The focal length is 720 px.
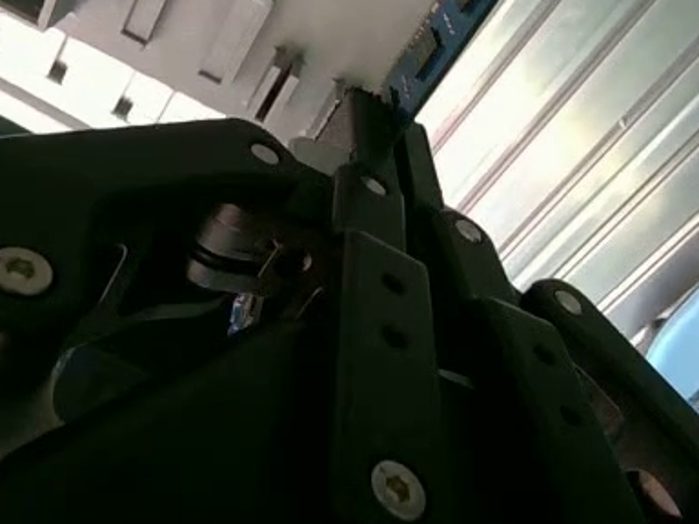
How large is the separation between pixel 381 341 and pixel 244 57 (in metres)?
0.304

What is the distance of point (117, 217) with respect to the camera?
94mm

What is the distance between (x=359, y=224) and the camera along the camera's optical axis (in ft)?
0.369

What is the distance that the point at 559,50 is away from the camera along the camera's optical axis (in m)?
0.371

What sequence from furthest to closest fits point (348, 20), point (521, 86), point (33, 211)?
1. point (521, 86)
2. point (348, 20)
3. point (33, 211)

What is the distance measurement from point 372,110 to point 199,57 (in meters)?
0.233

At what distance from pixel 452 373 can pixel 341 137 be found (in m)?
0.067

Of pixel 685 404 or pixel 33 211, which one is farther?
pixel 685 404

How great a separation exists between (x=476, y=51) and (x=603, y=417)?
292 mm

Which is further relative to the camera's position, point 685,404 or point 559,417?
point 685,404

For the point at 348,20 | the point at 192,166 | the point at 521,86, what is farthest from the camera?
the point at 521,86

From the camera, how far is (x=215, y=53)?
14.13 inches

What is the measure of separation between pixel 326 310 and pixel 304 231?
0.075ft

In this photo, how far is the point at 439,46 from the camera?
151 mm

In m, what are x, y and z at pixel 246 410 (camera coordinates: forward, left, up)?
(0.077, 0.011, -0.015)

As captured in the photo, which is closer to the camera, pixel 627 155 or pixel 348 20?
pixel 348 20

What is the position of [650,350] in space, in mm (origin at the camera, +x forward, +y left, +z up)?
(444, -180, -52)

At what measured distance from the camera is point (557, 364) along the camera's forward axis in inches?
3.90

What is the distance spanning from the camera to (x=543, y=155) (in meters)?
0.408

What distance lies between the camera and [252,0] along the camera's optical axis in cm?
34.0

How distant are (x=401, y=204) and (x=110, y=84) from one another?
0.310 m

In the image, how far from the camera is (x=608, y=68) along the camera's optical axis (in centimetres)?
37.7

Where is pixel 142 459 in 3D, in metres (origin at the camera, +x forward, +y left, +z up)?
(0.067, 0.019, -0.018)
